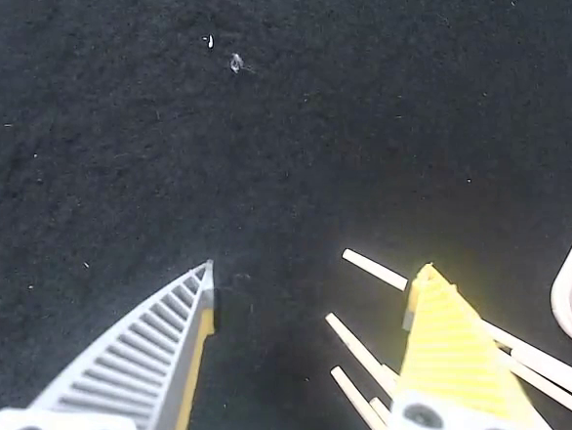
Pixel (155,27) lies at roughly 218 mm from the camera.
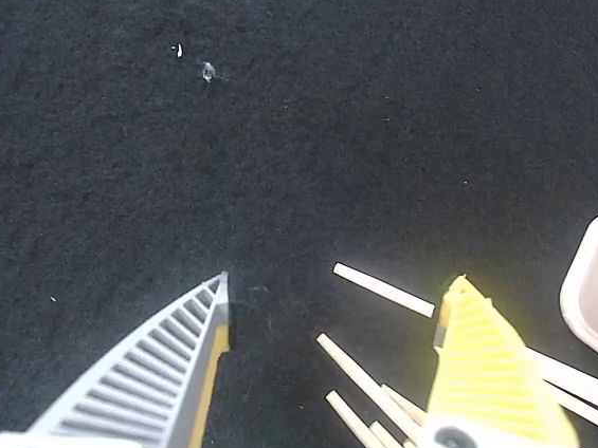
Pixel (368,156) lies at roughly 229 mm from the camera.
